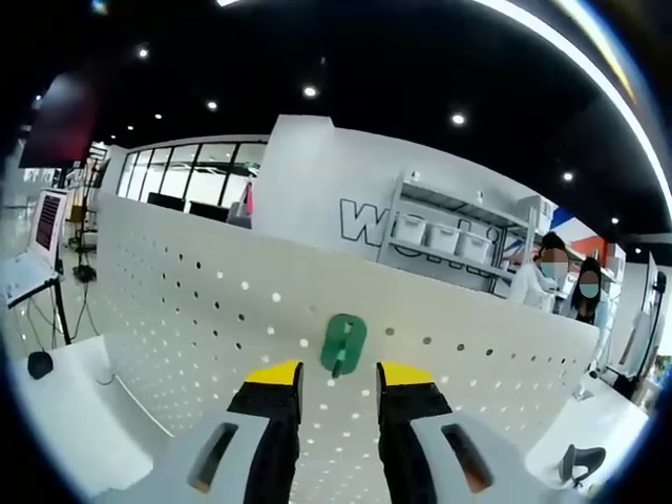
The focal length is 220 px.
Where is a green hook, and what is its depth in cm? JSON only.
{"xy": [342, 344], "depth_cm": 13.7}
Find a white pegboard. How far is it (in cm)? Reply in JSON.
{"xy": [189, 315], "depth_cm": 16.1}
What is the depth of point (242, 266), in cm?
14.7
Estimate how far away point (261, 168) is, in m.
2.456
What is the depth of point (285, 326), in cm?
14.4
